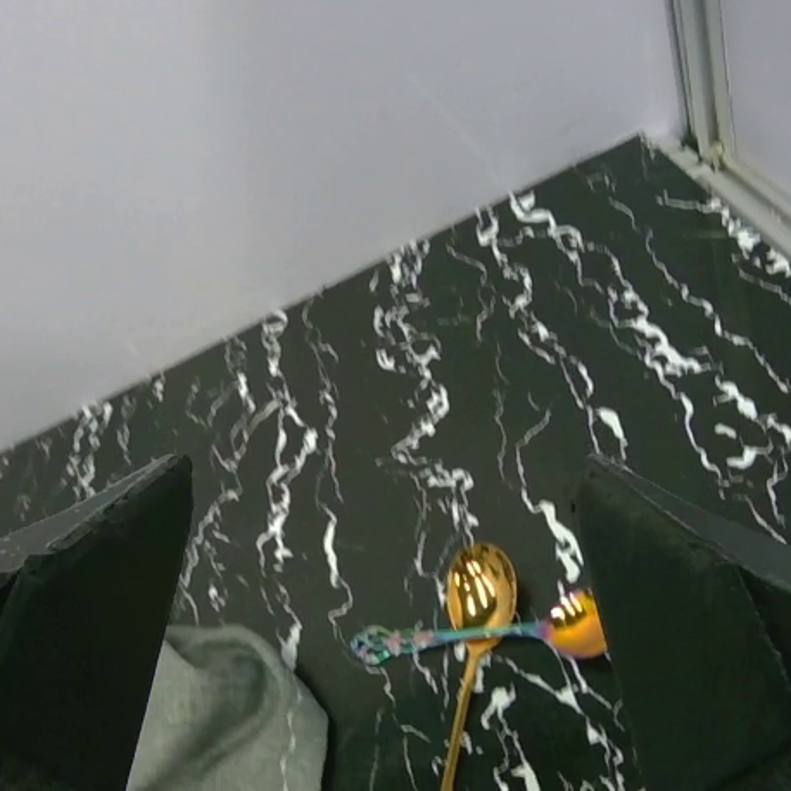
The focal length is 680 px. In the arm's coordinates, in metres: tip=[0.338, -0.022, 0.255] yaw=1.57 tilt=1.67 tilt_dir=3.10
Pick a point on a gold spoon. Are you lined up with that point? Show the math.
Gold spoon: at (482, 588)
Going straight down, the gripper lands at: (611, 776)
Offset right in the picture ≈ -0.041 m
Offset up in the picture ≈ 0.089 m
Picture right, in the arm's axes = (cos(yaw), sin(yaw)) = (cos(1.57), sin(1.57)) = (0.001, 1.000)
Picture up, in the arm's axes = (-sin(yaw), cos(yaw)) = (-1.000, 0.001)
Move = offset right × picture right + offset up × picture up = -0.041 × (0.001, 1.000) + 0.089 × (-1.000, 0.001) = (-0.089, -0.041) m
New position = tip + move = (0.338, -0.022) + (-0.089, -0.041) = (0.249, -0.063) m
Length of the move = √((-0.089)² + (-0.041)²) = 0.098 m
Lined up (within 0.02 m)? 0.098 ≥ 0.02, so no
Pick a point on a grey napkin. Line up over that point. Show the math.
Grey napkin: at (232, 722)
Going straight down, the gripper lands at: (611, 776)
Offset right in the picture ≈ -0.200 m
Offset up in the picture ≈ 0.048 m
Picture right, in the arm's axes = (cos(yaw), sin(yaw)) = (cos(1.57), sin(1.57)) = (0.001, 1.000)
Picture up, in the arm's axes = (-sin(yaw), cos(yaw)) = (-1.000, 0.001)
Move = offset right × picture right + offset up × picture up = -0.200 × (0.001, 1.000) + 0.048 × (-1.000, 0.001) = (-0.048, -0.200) m
New position = tip + move = (0.338, -0.022) + (-0.048, -0.200) = (0.290, -0.222) m
Length of the move = √((-0.048)² + (-0.200)²) = 0.206 m
Lined up before moving (within 0.02 m)? 0.206 ≥ 0.02, so no
